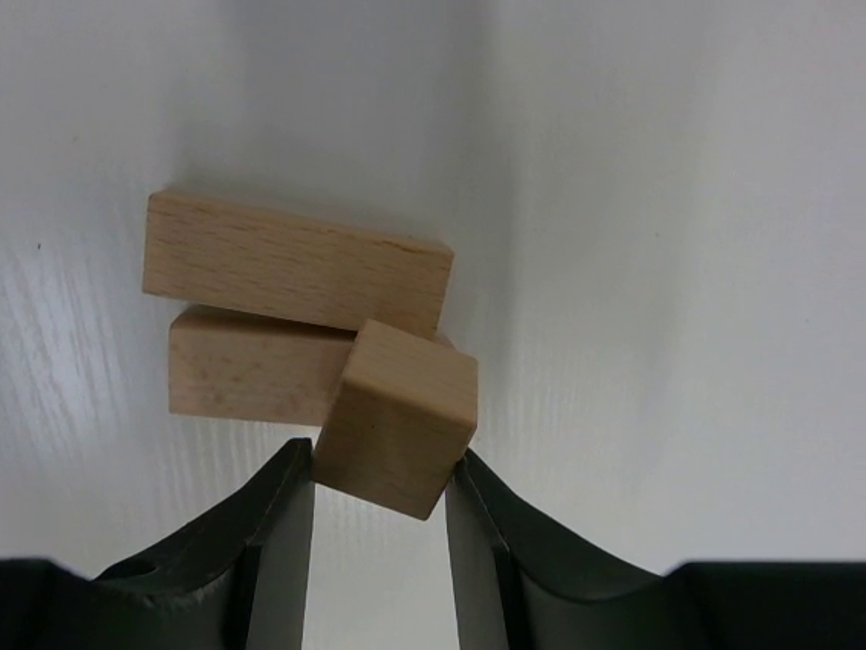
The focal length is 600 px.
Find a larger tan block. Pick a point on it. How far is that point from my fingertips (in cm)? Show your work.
Where the fingertips would meet: at (376, 462), depth ~ 14.9 cm
Larger tan block: at (214, 253), depth ~ 14.7 cm
Ahead = object depth - fingertip depth = 14.7 - 14.9 = -0.2 cm
Right of the fingertips ~ -4.0 cm
Down from the fingertips ~ -5.1 cm
Total distance = sqrt(ahead**2 + right**2 + down**2) = sqrt((-0.2)**2 + (-4.0)**2 + (-5.1)**2) = 6.5 cm
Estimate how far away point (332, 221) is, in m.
0.158
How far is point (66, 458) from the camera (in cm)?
17.7
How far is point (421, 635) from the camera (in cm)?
21.0
